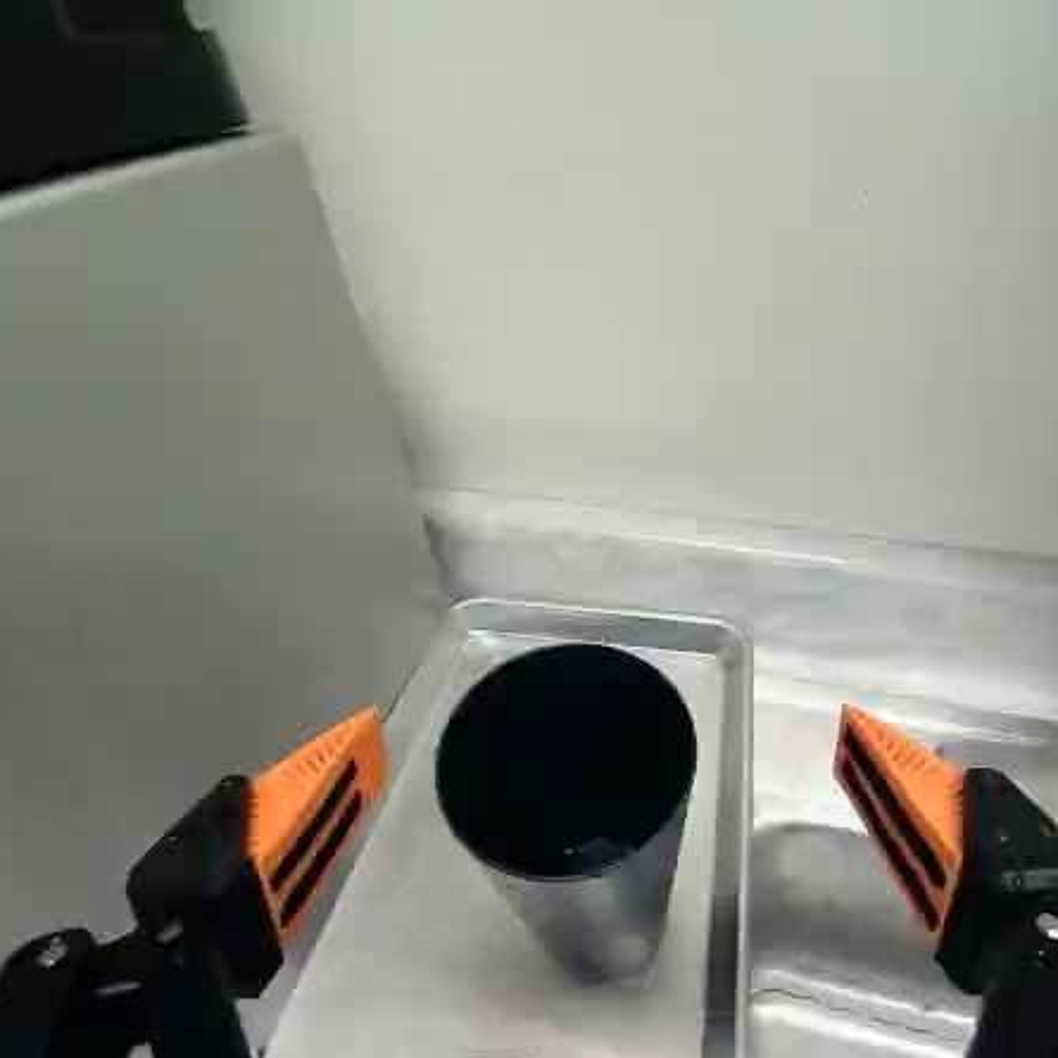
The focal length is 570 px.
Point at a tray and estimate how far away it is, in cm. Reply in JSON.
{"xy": [431, 1023], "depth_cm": 27.1}
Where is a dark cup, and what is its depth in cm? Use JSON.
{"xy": [564, 771], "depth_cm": 26.2}
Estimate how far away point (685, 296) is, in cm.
31.0
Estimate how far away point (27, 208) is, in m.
0.153
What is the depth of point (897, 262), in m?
0.276
